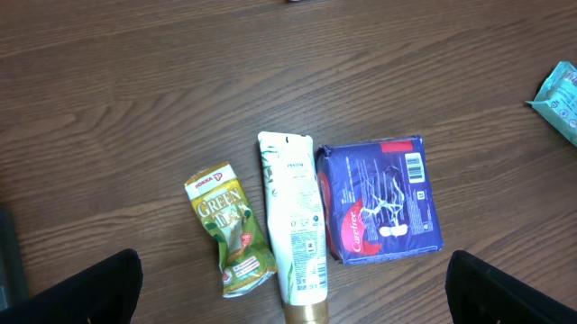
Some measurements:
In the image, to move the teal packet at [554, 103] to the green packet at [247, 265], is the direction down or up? down
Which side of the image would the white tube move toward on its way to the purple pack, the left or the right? right
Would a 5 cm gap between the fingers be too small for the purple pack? yes
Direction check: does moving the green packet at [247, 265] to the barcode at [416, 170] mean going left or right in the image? right
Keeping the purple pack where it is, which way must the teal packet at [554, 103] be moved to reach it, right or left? left
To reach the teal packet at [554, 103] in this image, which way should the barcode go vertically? up
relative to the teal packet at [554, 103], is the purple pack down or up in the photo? down
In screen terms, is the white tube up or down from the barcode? down
